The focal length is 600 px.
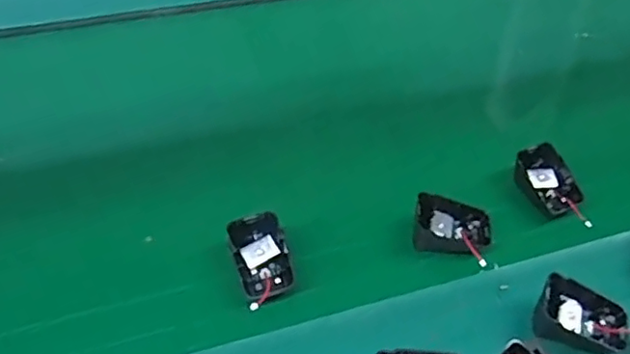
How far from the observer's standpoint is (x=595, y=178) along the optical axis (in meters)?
1.34

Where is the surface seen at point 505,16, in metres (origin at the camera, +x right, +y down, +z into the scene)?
(0.395, -0.330, 1.179)

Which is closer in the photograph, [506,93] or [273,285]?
[273,285]

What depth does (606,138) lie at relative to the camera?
4.253 feet

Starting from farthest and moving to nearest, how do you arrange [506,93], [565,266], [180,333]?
[506,93]
[180,333]
[565,266]

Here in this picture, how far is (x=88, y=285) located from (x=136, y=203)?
95 mm

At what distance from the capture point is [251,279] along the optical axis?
50.1 cm

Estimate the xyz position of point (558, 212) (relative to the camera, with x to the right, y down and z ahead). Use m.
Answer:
(0.228, 0.033, 0.532)

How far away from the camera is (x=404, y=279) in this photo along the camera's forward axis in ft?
1.81

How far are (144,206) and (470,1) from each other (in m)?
0.82

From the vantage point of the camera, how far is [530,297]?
1.567 feet

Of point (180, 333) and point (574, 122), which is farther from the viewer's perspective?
point (574, 122)

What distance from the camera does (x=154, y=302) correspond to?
628mm

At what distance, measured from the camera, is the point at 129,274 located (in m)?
0.63

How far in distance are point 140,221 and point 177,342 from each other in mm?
129

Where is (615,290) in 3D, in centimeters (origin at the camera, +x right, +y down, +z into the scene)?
(25.3, 9.6, 47.5)

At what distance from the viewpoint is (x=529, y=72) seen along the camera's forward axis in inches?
49.26

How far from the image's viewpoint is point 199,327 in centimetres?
62.9

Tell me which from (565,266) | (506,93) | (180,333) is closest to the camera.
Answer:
(565,266)

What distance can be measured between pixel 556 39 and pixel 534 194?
768 mm

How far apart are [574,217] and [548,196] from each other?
3.3cm

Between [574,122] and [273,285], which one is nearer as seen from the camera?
[273,285]

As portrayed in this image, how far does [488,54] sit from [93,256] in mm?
925
